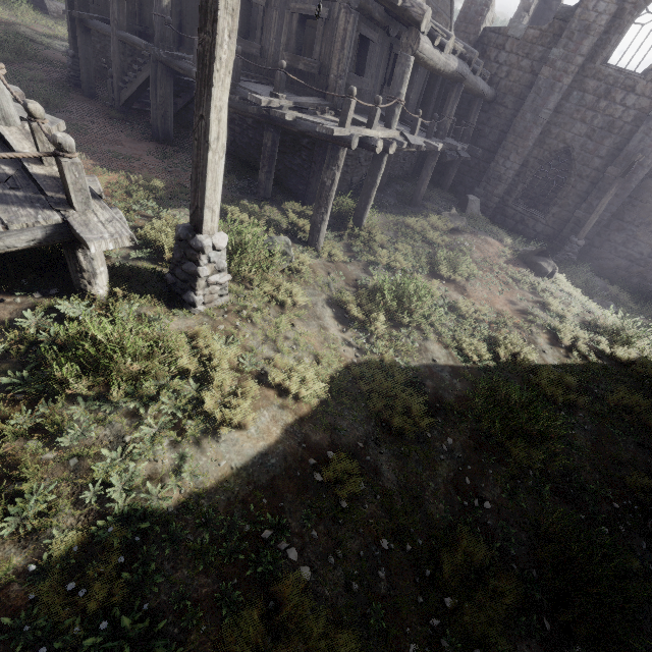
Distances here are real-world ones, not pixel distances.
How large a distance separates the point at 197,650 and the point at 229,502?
3.49ft

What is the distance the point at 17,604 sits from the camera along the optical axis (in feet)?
7.56

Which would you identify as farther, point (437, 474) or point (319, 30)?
point (319, 30)

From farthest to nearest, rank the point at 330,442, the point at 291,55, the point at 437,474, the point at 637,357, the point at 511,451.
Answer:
the point at 291,55 → the point at 637,357 → the point at 511,451 → the point at 437,474 → the point at 330,442

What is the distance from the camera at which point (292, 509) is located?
3549 mm

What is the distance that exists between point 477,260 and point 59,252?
36.4 ft

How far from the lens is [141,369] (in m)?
3.96

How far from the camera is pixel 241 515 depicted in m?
3.25

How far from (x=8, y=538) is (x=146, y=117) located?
594 inches

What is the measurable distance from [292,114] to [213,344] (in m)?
6.25

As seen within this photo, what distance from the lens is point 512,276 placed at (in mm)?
10742

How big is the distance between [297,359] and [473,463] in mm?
3331

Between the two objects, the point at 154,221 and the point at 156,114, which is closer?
the point at 154,221

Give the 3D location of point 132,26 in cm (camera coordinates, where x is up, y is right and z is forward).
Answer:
(1101, -711, 1200)

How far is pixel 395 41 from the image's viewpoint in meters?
11.0

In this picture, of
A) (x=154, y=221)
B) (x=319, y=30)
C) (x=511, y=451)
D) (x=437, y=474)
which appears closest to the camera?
(x=437, y=474)

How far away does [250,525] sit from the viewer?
10.6ft

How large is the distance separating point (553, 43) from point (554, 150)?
4294 millimetres

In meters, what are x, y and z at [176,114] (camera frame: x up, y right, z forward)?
(8.58, -6.06, 13.23)

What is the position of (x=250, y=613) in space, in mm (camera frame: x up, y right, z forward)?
(-2283, -602, 2586)

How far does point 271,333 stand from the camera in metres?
5.48

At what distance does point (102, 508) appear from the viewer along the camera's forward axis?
9.46 feet
